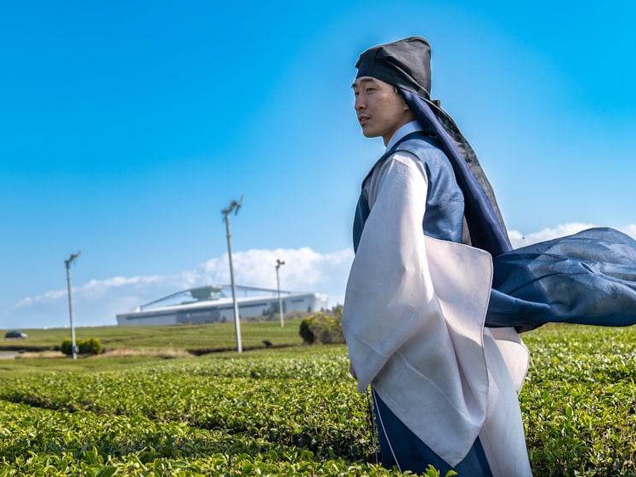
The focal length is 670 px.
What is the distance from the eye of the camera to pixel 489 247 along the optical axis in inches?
109

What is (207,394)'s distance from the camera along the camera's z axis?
615cm

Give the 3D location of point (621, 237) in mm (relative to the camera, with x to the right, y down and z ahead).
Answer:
(1211, -4, 2661)

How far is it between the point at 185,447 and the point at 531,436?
170 centimetres

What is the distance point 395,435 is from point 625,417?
135cm

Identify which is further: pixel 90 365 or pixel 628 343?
pixel 90 365

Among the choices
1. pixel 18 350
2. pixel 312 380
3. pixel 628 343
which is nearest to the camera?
pixel 312 380

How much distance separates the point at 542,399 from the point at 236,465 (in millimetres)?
2075

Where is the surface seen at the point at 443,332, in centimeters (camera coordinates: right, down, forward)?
(44, 33, 235)

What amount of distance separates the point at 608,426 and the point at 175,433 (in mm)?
2271

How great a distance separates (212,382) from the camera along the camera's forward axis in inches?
299

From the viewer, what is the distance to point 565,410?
11.4ft

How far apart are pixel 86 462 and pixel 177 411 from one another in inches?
100

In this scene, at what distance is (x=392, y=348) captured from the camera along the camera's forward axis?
2325 millimetres

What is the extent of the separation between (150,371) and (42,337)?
170ft

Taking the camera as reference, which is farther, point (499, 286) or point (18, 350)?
point (18, 350)

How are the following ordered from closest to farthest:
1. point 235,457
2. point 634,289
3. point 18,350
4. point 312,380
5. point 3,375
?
point 634,289
point 235,457
point 312,380
point 3,375
point 18,350

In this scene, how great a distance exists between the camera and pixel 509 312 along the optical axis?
7.90 ft

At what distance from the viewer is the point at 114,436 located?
3.74 m

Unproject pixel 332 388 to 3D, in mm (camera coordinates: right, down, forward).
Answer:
(117, 1236, 5569)

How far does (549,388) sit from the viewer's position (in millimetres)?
4555

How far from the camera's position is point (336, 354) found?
13074 millimetres

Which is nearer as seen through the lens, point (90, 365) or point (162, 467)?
point (162, 467)
